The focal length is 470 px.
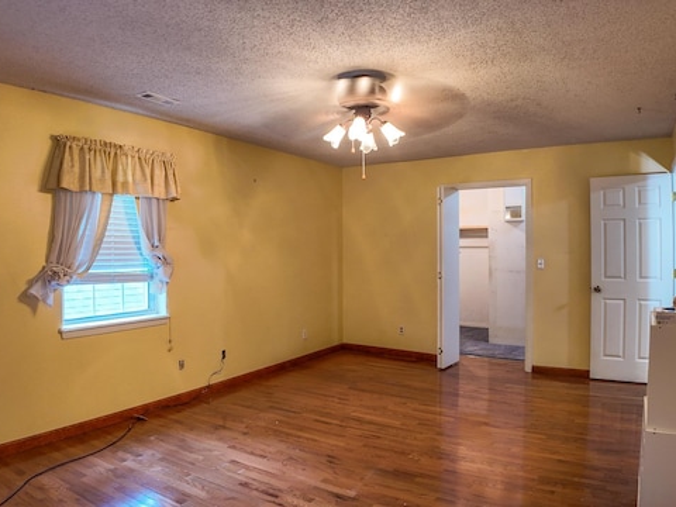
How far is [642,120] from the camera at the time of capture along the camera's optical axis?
4.10 meters

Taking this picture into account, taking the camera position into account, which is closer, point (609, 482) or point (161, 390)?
point (609, 482)

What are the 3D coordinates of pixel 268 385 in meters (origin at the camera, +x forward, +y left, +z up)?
(4.84, 0.72, -1.37)

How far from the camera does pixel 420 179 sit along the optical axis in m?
5.95

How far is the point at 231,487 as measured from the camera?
9.02 ft

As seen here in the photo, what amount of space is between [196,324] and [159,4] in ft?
9.82

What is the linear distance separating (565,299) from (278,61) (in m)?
4.07

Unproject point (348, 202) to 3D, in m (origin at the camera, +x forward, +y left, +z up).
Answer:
(6.53, -0.15, 0.72)

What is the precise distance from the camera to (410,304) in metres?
6.06

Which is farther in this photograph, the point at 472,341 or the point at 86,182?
the point at 472,341

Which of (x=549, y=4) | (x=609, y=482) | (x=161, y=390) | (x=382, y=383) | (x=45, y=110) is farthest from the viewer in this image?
(x=382, y=383)

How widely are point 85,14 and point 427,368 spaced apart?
4750 millimetres

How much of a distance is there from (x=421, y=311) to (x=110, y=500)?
163 inches

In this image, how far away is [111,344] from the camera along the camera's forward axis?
12.5 feet

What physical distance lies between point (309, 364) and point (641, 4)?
15.5ft

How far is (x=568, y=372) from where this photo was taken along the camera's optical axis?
5.12m

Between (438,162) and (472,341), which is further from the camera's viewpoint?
(472,341)

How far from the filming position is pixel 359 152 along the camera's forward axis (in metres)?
5.63

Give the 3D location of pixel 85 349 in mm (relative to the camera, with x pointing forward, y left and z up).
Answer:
(3629, 1965, -750)

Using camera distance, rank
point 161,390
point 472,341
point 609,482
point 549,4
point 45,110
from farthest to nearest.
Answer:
point 472,341
point 161,390
point 45,110
point 609,482
point 549,4

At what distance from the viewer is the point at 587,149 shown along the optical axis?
505 cm

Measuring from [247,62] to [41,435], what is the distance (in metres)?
2.97

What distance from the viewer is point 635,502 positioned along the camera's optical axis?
2.55 metres
